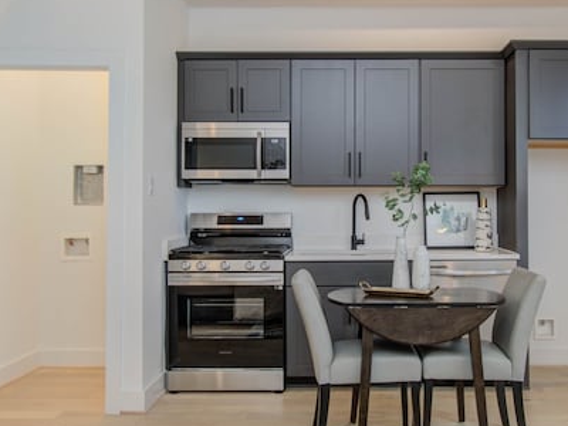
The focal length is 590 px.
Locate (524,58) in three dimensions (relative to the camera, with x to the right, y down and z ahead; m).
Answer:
(1.64, -1.05, 3.81)

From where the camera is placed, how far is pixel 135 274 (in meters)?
3.62

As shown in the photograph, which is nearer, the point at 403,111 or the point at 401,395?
the point at 401,395

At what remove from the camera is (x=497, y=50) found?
4218mm

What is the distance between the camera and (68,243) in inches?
187

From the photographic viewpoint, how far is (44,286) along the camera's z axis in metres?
4.76

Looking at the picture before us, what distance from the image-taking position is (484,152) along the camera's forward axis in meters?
4.03

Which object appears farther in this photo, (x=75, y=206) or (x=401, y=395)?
(x=75, y=206)

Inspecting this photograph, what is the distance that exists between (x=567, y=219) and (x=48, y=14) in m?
3.82

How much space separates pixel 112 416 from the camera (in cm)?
357

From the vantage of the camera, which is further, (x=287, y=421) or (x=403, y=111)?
(x=403, y=111)

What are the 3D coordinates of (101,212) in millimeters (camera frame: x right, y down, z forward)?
(-1396, -9, 4720)

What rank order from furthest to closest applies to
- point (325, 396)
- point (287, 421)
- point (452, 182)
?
point (452, 182)
point (287, 421)
point (325, 396)

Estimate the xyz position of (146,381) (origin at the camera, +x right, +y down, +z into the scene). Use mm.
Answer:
(-818, 1017, 3685)

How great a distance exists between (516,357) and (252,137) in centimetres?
233

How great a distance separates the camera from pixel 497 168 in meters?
4.03

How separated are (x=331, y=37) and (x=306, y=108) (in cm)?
71

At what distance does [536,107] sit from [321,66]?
152 cm

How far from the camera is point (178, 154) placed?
429cm

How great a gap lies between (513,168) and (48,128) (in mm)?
3489

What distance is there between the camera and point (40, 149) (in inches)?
186

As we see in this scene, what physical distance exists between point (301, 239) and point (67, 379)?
6.33 ft

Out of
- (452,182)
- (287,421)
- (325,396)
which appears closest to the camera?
(325,396)
